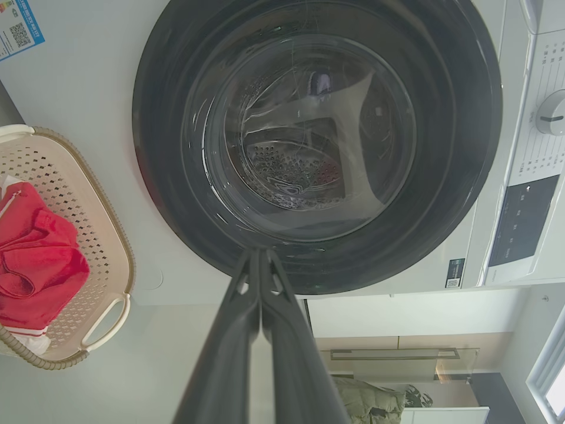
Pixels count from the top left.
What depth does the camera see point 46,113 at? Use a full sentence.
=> The depth of point 46,113 is 0.339 meters.
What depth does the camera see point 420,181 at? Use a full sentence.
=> The depth of point 420,181 is 0.379 meters.
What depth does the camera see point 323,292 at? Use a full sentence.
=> The depth of point 323,292 is 0.458 meters.
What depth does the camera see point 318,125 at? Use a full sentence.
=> The depth of point 318,125 is 0.390 meters.
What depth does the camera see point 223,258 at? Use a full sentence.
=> The depth of point 223,258 is 0.414 meters.
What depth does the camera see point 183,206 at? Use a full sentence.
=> The depth of point 183,206 is 0.380 meters.
